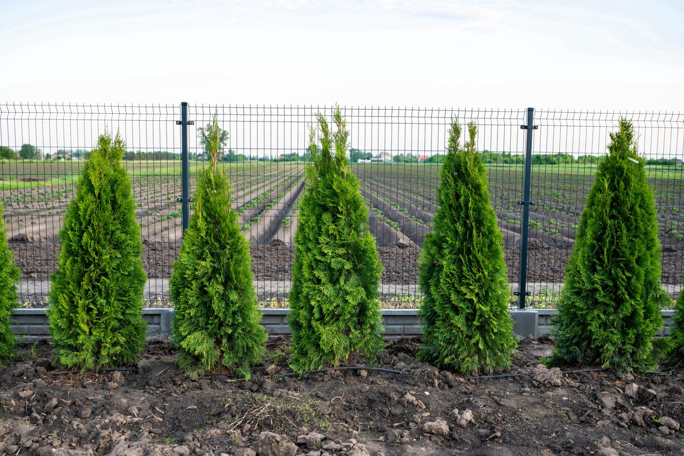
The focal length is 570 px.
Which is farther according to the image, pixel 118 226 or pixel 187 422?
pixel 118 226

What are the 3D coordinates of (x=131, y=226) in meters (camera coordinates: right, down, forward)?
(-2.27, -0.02, 6.16)

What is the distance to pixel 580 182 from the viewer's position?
826 centimetres

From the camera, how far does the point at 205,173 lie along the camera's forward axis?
19.5ft

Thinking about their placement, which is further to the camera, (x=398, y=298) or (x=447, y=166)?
(x=398, y=298)

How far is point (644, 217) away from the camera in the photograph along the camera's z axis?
242 inches

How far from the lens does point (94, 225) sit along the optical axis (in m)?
5.93

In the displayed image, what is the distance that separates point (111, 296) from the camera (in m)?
6.02

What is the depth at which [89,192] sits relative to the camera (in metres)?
5.97

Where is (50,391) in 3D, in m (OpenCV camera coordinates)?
(-2.82, 1.59, 5.52)

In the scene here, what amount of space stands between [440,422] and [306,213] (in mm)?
2464

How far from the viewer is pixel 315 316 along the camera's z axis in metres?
5.97

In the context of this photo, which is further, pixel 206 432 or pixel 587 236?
pixel 587 236

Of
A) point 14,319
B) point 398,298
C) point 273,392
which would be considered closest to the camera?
point 273,392

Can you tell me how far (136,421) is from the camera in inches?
195

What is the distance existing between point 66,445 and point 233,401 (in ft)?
4.51

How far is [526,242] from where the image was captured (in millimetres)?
7616

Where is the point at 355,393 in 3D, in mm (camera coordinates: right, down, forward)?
(132, 1607, 5532)

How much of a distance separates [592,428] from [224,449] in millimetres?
3141

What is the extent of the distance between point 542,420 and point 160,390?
143 inches

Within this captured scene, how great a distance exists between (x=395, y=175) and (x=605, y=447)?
4586 mm

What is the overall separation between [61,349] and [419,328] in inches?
168

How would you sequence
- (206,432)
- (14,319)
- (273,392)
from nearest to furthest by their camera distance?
1. (206,432)
2. (273,392)
3. (14,319)
